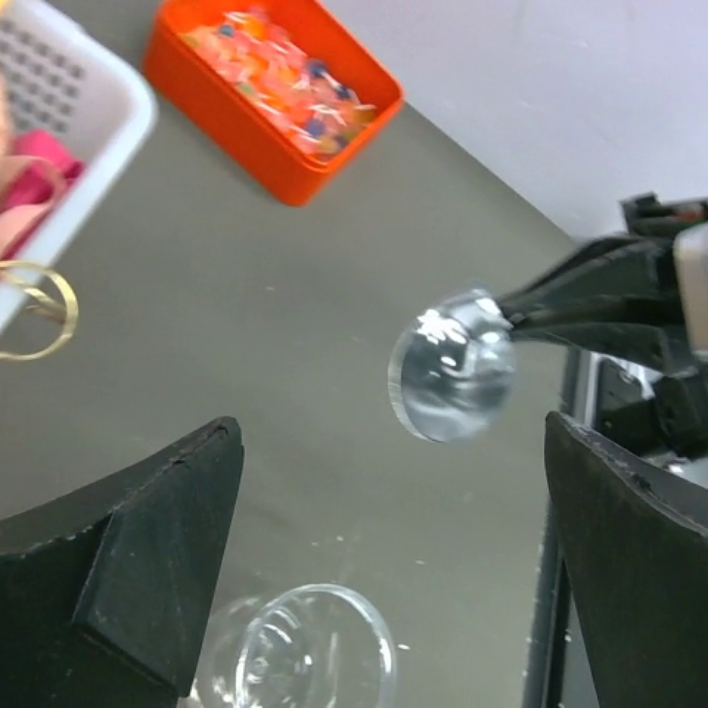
gripper advance to level with the orange tray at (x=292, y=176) ... 35.5 centimeters
end effector tip to the shiny metal scoop distance ... 12.0 centimeters
the orange tray lateral offset from the jaws ... 8.5 centimeters left
